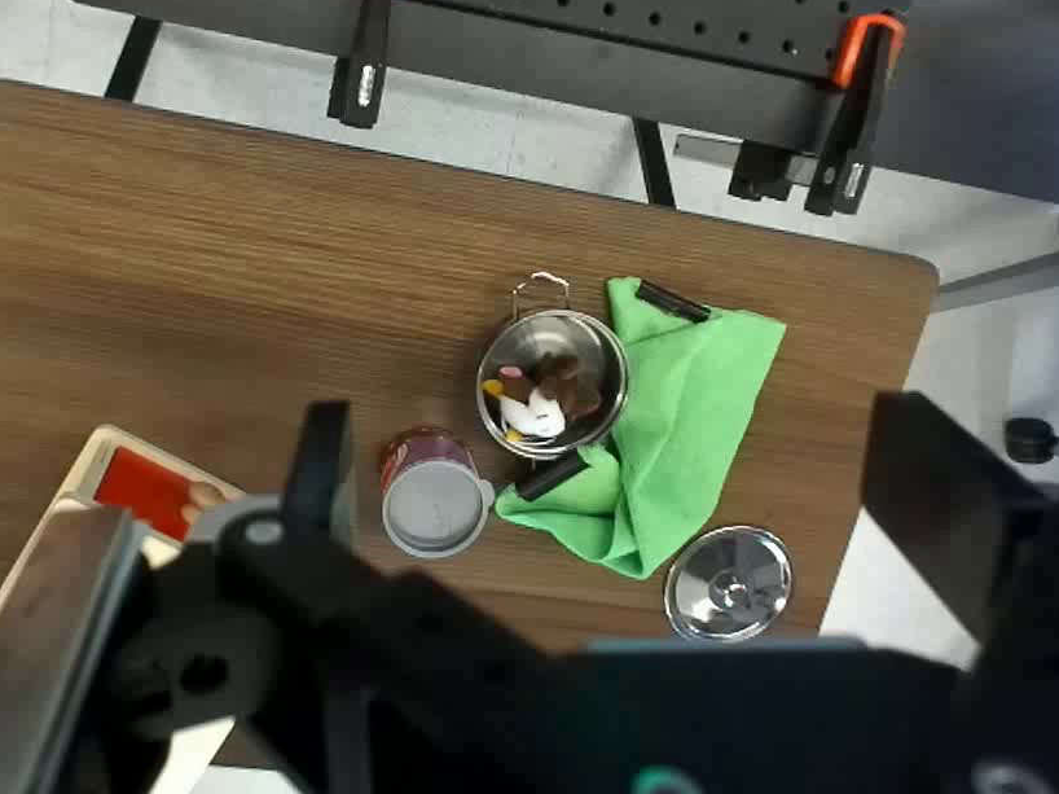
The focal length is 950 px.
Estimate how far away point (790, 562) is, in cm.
68.4
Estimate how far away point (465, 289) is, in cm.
60.5
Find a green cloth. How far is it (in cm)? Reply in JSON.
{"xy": [693, 406], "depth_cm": 64.0}
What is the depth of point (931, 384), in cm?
143.5
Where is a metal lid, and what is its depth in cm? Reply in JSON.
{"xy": [729, 583], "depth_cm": 68.1}
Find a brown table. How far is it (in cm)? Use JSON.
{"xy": [167, 249], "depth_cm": 57.8}
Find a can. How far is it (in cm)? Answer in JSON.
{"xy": [438, 503], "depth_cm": 60.1}
